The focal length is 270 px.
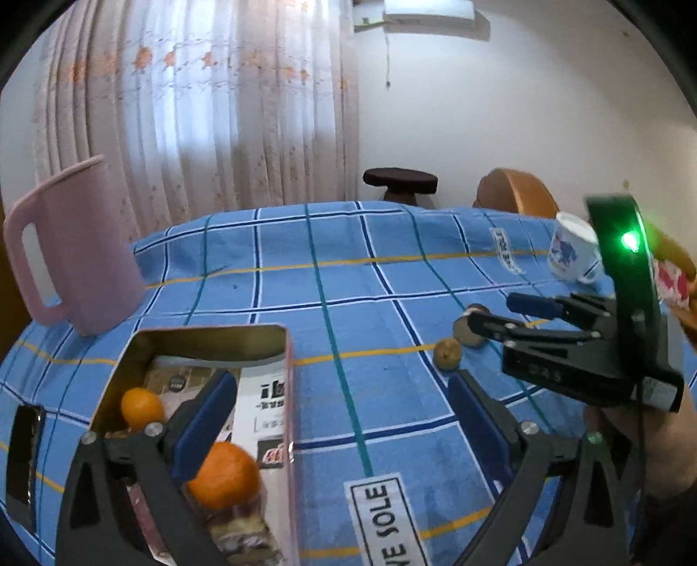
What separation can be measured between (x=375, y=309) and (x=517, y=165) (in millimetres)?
2529

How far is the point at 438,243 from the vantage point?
37.3 centimetres

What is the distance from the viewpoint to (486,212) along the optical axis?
40.6 cm

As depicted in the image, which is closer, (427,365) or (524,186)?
(427,365)

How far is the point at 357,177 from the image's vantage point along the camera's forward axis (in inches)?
92.01

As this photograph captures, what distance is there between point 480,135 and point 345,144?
4.075ft

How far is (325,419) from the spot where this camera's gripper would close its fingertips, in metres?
0.074

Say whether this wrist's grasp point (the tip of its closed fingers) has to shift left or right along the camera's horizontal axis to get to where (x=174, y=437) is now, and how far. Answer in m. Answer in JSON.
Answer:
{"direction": "left", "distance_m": 0.051}

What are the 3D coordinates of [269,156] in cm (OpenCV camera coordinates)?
(-39.0, -77.0, 127.3)

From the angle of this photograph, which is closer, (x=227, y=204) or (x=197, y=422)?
(x=197, y=422)

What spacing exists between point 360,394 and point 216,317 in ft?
0.584

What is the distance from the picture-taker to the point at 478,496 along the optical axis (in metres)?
0.121

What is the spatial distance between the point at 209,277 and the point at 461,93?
8.347ft

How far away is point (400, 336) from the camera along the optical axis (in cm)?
25.0

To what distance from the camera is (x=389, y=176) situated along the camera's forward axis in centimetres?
184.4

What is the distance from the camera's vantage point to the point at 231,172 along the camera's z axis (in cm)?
111.0

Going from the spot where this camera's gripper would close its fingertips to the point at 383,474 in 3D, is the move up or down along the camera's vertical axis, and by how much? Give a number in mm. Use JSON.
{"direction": "down", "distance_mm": 80}

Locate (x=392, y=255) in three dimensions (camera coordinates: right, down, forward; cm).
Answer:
(7.2, -5.9, 36.3)

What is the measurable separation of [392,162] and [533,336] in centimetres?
250.8

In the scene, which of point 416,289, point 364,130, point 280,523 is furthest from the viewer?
point 364,130

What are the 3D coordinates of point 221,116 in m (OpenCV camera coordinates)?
(-0.548, -0.829, 0.921)

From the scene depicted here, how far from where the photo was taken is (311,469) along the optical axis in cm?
14.8

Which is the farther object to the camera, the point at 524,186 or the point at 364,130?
the point at 364,130

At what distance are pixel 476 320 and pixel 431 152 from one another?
2443 mm

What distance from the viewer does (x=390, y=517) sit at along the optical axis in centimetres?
11.8

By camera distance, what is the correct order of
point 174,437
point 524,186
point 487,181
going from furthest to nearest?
point 487,181 → point 524,186 → point 174,437

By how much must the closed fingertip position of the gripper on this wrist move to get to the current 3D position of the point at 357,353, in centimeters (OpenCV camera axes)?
(1.5, 1.4, 10.2)
